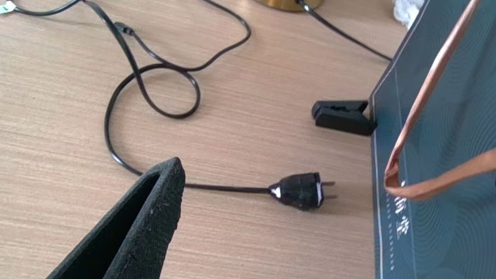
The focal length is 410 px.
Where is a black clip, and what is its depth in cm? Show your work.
Location: (336, 114)
Endpoints: (313, 117), (367, 117)
Apparent size = 367 - 313 = 54 px
Actual size ≈ 5.5 cm
Distance from the camera = focal length × actual size / apparent size = 410 × 5.5 / 54 = 41.8 cm
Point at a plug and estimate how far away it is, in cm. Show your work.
Location: (297, 190)
Endpoints: (299, 174), (305, 210)
Apparent size = √((305 - 299)² + (210 - 174)²) = 36 px
Actual size ≈ 3.1 cm
Distance from the camera = focal length × actual size / apparent size = 410 × 3.1 / 36 = 35.3 cm
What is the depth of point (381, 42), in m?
0.503
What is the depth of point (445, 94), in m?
0.288
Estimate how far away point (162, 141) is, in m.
0.352
